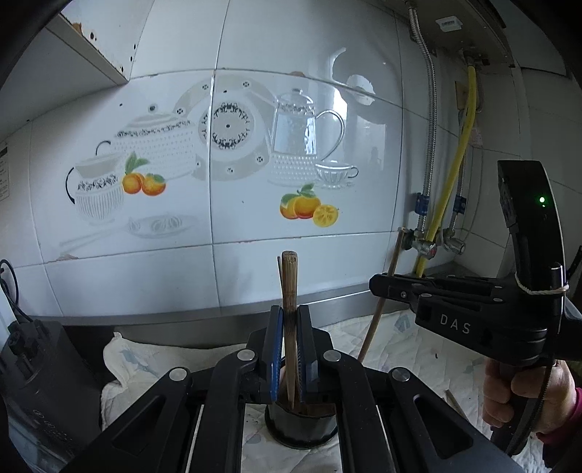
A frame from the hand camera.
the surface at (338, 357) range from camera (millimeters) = 80
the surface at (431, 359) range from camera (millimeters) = 364
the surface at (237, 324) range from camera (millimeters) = 342
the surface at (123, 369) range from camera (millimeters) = 255
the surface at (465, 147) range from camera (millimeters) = 310
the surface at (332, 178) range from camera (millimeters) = 333
